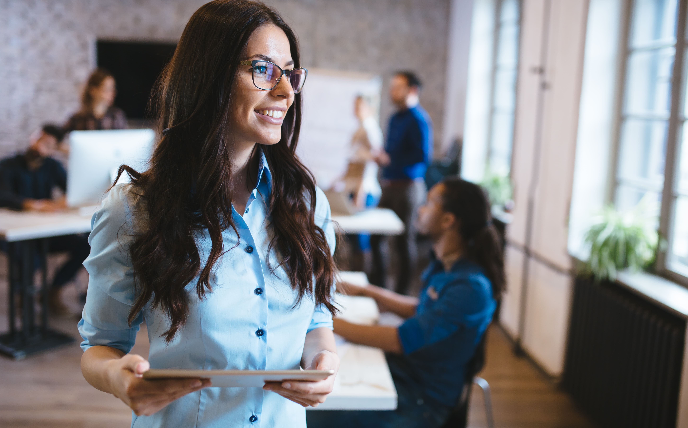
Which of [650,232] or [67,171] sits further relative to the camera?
[67,171]

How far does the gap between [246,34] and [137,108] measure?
584 cm

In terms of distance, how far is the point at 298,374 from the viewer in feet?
2.94

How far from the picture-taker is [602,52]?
308 cm

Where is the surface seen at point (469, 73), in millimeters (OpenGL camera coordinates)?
(1220, 1362, -5714)

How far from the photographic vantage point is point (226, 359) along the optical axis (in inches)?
40.3

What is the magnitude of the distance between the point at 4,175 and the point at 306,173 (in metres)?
3.40

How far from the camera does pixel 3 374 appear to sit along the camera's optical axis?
321 cm

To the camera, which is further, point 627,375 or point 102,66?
point 102,66

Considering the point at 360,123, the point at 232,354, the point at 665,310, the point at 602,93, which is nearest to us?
the point at 232,354

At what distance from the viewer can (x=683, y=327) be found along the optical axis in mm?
2233

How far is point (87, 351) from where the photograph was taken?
1004 millimetres

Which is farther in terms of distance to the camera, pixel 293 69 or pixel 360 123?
pixel 360 123

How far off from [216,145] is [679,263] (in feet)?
7.93

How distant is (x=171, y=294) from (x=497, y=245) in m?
1.32

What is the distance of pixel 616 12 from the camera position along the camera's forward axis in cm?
306

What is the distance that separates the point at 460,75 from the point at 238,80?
17.5ft

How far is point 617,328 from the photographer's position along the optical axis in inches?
102

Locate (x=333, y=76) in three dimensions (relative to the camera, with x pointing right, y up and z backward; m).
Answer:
(-0.10, 1.29, -5.55)

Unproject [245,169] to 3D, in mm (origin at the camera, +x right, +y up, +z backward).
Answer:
(-196, 88, -1173)

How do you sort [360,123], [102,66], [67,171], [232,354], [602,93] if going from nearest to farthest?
1. [232,354]
2. [602,93]
3. [67,171]
4. [360,123]
5. [102,66]

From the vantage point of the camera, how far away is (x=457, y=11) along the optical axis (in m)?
6.19

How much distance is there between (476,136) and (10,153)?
4.82m
